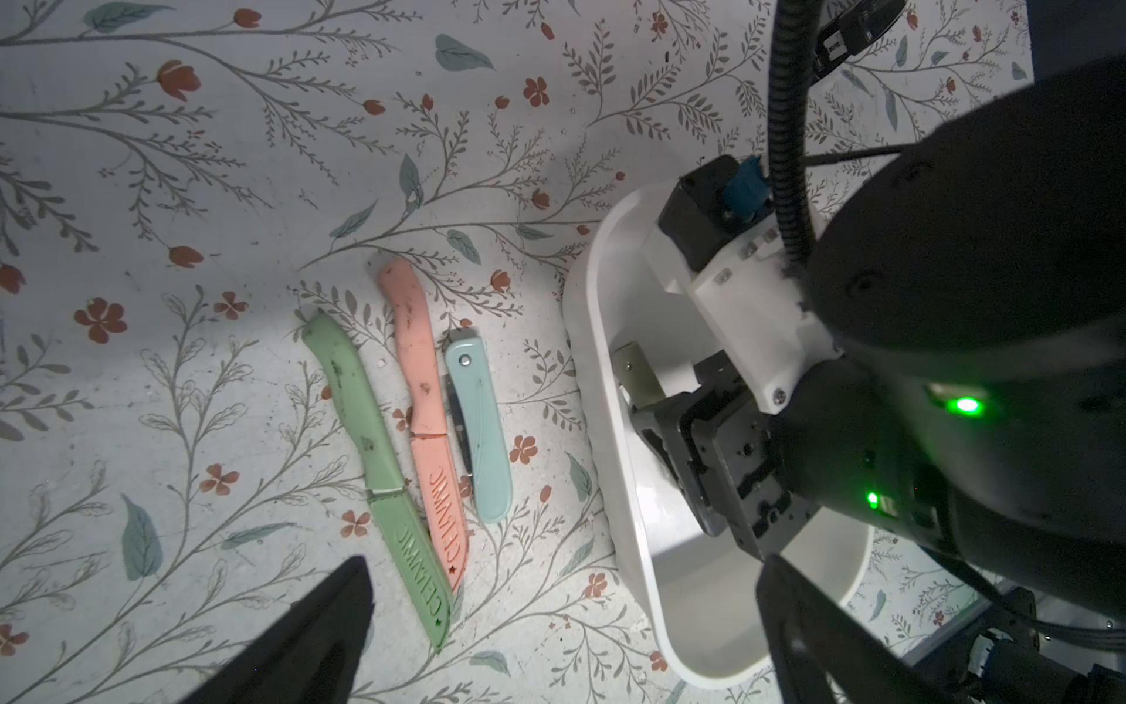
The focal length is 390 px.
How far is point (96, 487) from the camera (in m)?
0.167
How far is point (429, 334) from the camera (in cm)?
20.6
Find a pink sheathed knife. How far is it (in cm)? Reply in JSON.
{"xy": [426, 415], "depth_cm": 20.6}
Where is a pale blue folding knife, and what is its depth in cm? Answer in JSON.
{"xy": [478, 425], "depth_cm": 21.5}
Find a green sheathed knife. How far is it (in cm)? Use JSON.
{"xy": [389, 452], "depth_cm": 19.8}
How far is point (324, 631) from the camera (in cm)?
7.7
